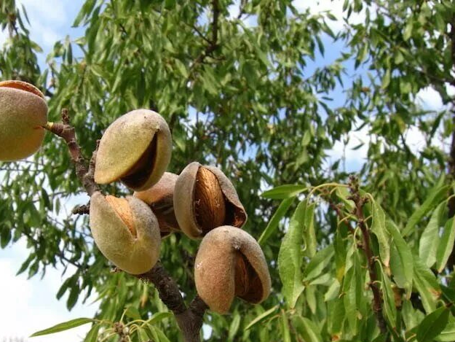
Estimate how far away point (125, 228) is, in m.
0.272
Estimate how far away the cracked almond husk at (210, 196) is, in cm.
30.7
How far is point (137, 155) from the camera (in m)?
0.289
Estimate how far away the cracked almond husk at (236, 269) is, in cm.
27.6
